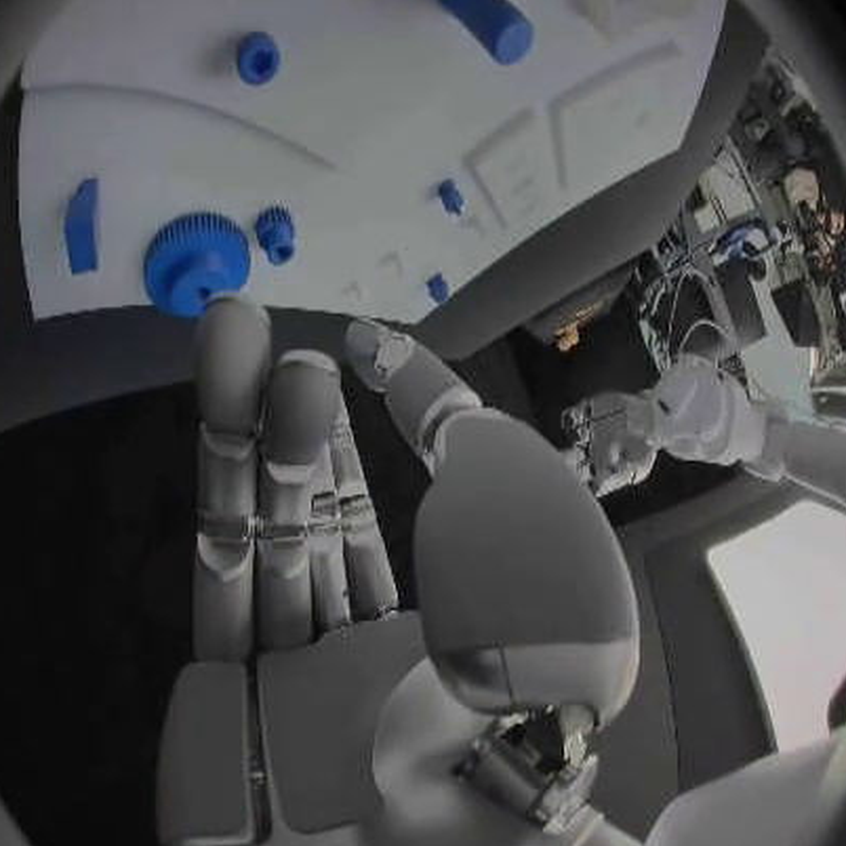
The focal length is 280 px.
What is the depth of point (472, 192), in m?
0.17
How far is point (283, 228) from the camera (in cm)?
12.3
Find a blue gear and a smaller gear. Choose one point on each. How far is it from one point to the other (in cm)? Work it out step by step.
Blue gear: at (190, 264), depth ≈ 10.6 cm
Smaller gear: at (274, 232), depth ≈ 12.2 cm
Difference across the image ≈ 4.2 cm
Depth difference = 12.2 − 10.6 = 1.6 cm
Distance = √(difference across the image² + depth difference²) = √(4.2² + 1.6²) = 4.5 cm
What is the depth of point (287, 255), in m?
0.14
